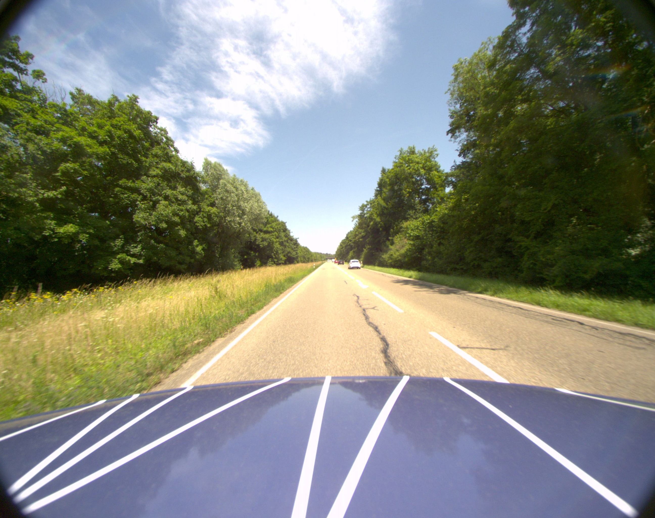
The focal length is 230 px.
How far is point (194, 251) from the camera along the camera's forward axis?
26093 millimetres

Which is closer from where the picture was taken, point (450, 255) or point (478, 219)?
point (478, 219)

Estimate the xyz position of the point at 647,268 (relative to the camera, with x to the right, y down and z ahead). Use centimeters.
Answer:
(1097, 25, 791)

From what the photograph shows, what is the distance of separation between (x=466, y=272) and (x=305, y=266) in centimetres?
2348

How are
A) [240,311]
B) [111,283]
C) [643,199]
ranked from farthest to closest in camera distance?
[111,283] → [643,199] → [240,311]

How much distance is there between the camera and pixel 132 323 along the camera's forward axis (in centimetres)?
536

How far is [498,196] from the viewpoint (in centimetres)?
1335

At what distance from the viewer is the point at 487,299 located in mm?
8664

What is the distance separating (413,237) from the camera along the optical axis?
82.5 ft

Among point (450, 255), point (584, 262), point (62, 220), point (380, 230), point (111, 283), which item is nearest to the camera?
point (584, 262)

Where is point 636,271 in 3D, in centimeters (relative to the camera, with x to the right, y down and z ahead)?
(1061, 32, 794)

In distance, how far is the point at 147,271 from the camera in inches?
1018

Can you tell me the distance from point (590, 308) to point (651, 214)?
31.2 feet

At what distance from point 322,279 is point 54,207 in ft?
60.9

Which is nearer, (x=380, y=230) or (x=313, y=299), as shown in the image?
(x=313, y=299)

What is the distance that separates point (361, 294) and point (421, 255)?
631 inches

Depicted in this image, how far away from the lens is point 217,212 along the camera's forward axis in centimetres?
2811

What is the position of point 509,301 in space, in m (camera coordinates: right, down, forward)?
(6.12, 1.33, 7.77)

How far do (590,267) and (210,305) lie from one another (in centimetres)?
1305

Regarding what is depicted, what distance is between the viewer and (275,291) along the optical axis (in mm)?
10933

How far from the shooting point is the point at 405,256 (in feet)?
90.3

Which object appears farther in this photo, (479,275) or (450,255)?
(450,255)

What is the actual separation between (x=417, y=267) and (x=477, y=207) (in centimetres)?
983
